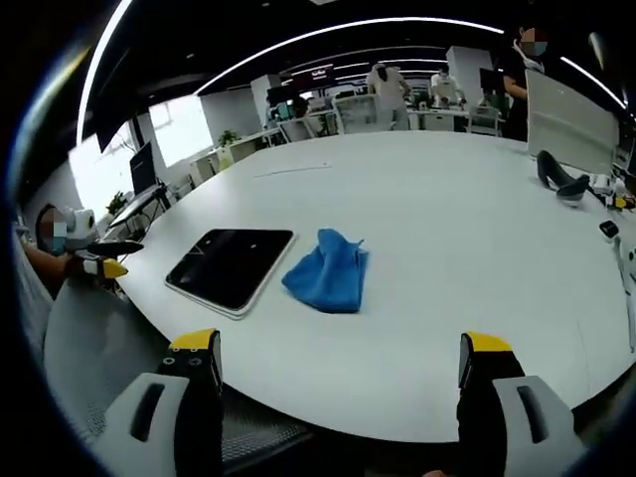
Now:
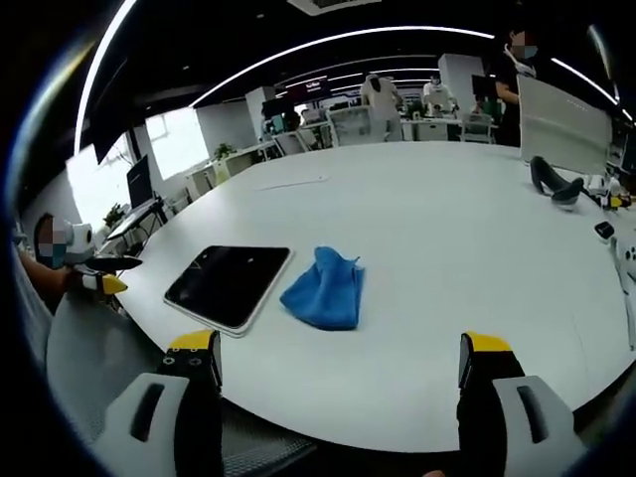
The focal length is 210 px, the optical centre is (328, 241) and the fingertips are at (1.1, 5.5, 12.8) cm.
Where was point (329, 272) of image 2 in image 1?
[332, 255]
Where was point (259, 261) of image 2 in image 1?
[262, 247]
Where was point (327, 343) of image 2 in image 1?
[328, 327]
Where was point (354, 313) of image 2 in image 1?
[357, 297]
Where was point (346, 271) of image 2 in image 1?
[349, 254]
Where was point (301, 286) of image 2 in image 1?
[304, 268]
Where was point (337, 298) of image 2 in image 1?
[340, 281]
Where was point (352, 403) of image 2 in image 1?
[352, 390]
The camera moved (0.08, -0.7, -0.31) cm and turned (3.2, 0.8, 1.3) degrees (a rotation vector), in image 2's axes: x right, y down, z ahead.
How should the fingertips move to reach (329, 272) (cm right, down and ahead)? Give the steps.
Same point in image 1: (332, 255)
Lens distortion: small
Without the rotation = (332, 255) rotated by (-3.2, -0.8, -1.3) degrees = (330, 267)
Disparity in y = 267 - 272 = -5 px, too small to triangulate
Depth by eye ≈ 24.3 cm
Right of the camera = (x - centre x) * depth / focal length = (329 - 328) * 24.3 / 210 = 0.1 cm
Down from the camera = (y - centre y) * depth / focal length = (272 - 241) * 24.3 / 210 = 3.6 cm
Offset = (right, down, depth) - fingertips = (0.1, 3.6, 24.3) - (1.1, 5.5, 12.8) = (-1.0, -1.9, 11.5) cm
If I closed now, would that point be between the fingertips? no
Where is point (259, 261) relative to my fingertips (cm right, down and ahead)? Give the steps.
Same point in image 1: (262, 247)
Lens distortion: small
Without the rotation = (262, 247) rotated by (-3.2, -0.8, -1.3) degrees = (259, 260)
Disparity in y = 260 - 261 = -1 px, too small to triangulate
Depth by eye ≈ 32.0 cm
Right of the camera ≈ -10.9 cm
Down from the camera ≈ 3.2 cm
Offset = (right, down, depth) - fingertips = (-10.9, 3.2, 32.0) - (1.1, 5.5, 12.8) = (-12.0, -2.3, 19.2) cm
If I closed now, would that point be between the fingertips? no
